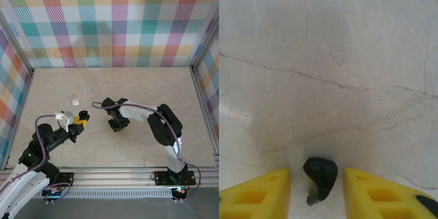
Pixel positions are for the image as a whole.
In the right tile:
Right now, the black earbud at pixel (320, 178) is 12 mm from the gripper tips.
